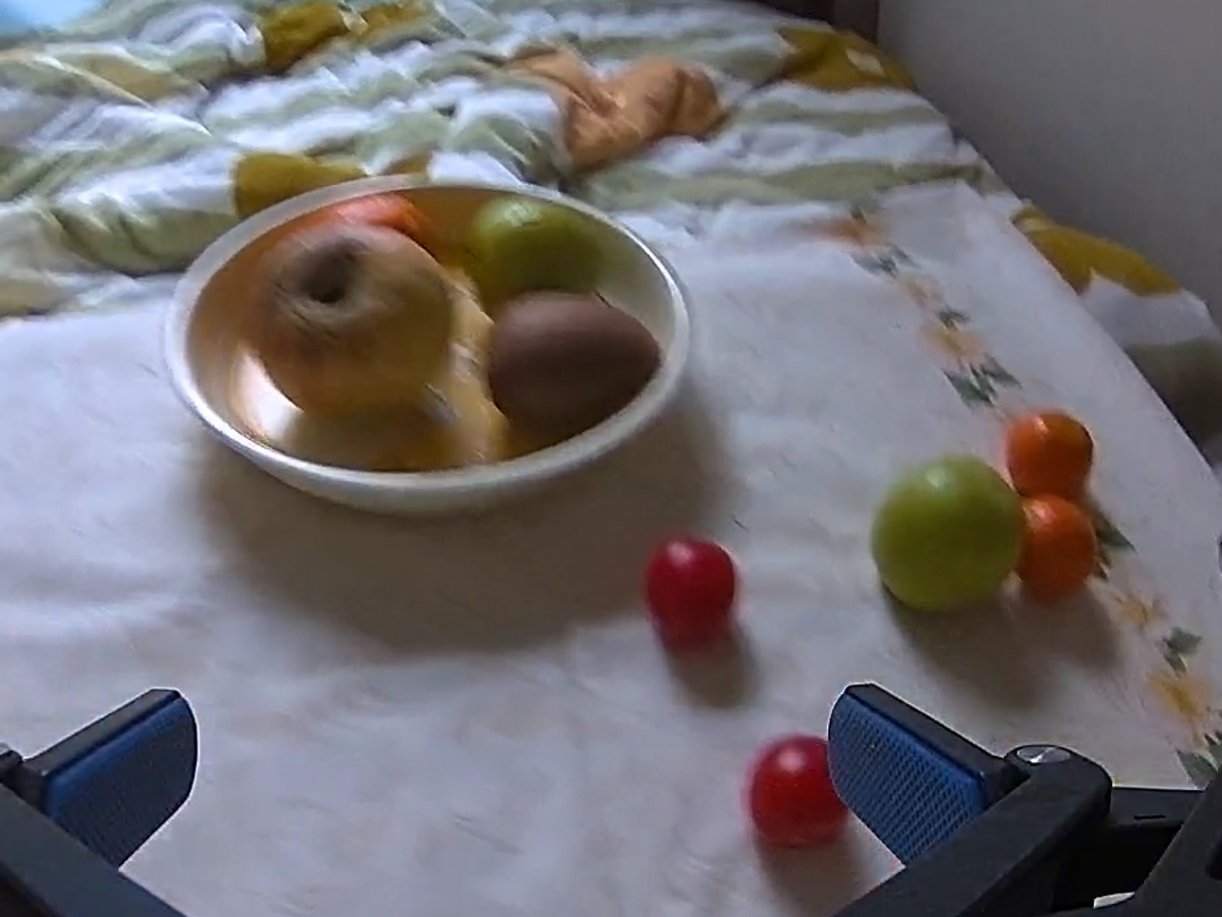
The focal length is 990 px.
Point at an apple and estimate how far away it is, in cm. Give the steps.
Pixel: (352, 311)
Edges: (249, 320), (453, 320)
Size in pixels = 453 − 249 = 204 px
True size ≈ 6.9 cm
Depth = focal length × true size ÷ size in pixels = 990 × 6.9 ÷ 204 = 33.5 cm
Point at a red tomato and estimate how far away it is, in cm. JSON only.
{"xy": [791, 800], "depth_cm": 23.4}
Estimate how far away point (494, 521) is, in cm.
32.7
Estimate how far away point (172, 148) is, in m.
0.817
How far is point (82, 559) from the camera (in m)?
0.309
